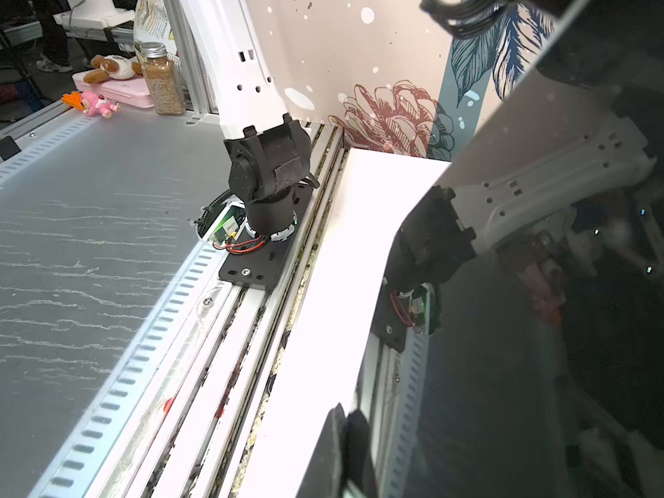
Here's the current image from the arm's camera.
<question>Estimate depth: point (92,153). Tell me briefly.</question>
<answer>Estimated at 23.6in.</answer>
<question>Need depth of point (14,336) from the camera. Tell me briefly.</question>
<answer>14.8in from the camera.</answer>
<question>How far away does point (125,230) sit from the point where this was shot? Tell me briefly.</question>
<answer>That's 18.7in.</answer>
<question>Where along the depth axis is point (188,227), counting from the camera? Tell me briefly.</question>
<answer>Roughly 18.9in.</answer>
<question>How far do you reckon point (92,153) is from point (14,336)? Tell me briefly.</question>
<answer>I get 13.2in.</answer>
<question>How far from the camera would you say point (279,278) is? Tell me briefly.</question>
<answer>About 16.5in.</answer>
